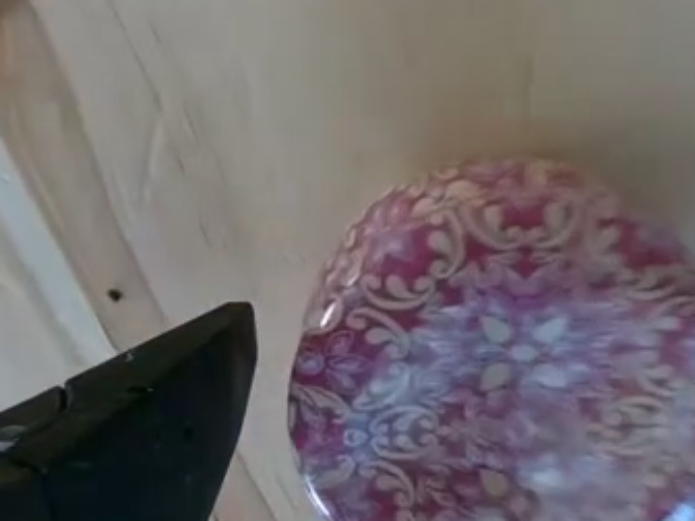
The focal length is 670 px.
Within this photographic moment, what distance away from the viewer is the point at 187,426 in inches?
3.47

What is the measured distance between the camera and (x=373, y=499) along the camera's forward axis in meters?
0.09

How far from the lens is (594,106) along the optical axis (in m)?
0.11

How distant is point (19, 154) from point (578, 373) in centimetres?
9.8

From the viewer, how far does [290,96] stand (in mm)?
113

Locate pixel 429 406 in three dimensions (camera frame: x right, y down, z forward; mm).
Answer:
(10, 18, 84)

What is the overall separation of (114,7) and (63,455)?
0.242 feet

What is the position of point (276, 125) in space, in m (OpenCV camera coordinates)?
(-0.012, -0.023, 0.115)

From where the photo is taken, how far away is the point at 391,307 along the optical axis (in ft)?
0.27

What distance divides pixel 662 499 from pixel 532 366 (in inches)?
1.07

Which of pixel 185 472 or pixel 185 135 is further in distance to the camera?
pixel 185 135

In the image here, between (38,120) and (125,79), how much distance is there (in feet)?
0.06

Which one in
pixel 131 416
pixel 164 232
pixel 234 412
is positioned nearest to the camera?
pixel 131 416

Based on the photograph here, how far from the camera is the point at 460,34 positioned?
0.11 metres

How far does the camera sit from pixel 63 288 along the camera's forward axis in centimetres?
12.8

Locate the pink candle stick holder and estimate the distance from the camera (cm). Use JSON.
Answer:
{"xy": [522, 377], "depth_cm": 8.2}

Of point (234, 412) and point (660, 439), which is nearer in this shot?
point (660, 439)

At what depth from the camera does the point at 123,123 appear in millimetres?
117
